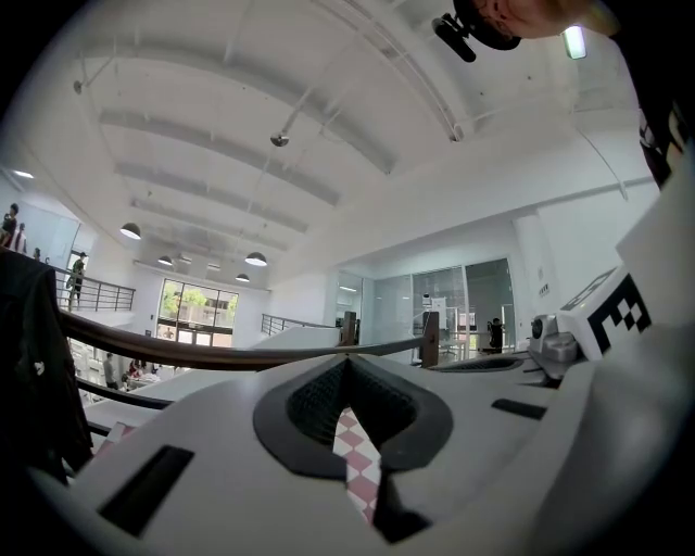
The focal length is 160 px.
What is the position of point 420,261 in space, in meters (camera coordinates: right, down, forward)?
(1.597, -0.336, 3.367)

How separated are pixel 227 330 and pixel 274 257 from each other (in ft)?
10.348

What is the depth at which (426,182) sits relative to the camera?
6.307 ft

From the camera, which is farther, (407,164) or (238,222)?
(238,222)

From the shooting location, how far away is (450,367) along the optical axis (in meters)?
0.134

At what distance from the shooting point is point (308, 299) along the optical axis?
4.032 metres

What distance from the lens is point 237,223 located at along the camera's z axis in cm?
408.6

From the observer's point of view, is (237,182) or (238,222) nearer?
(237,182)

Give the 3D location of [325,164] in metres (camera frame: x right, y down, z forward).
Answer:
(-0.394, -2.023, 2.601)

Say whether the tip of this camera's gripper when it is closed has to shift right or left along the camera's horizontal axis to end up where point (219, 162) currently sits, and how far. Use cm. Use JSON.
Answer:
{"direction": "left", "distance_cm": 244.2}

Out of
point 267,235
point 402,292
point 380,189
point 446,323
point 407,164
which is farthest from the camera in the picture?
point 267,235

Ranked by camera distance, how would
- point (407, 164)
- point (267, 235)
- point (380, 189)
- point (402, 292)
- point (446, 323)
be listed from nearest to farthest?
point (407, 164) < point (380, 189) < point (446, 323) < point (402, 292) < point (267, 235)

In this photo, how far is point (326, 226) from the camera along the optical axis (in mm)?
3774

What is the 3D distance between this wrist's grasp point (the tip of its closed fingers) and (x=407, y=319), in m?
4.001

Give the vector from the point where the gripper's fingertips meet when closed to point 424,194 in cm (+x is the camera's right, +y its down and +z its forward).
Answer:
(100.9, -113.7, 181.1)

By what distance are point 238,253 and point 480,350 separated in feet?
30.004

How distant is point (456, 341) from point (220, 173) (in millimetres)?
5933

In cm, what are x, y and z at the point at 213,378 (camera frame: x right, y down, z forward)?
(-146.8, 112.1, 132.7)

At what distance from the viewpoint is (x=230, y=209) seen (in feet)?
11.364

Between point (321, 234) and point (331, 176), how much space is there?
4.454 ft

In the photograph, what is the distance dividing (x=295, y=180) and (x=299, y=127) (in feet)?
3.650

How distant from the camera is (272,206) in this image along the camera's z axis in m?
3.722

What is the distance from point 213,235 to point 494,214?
6.642 m

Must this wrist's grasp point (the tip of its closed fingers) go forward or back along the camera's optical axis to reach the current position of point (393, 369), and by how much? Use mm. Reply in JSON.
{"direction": "back", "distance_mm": 28}

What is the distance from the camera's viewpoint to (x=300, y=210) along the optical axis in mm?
3863

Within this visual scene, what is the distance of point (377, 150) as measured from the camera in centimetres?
215.3

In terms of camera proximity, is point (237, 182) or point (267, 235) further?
point (267, 235)
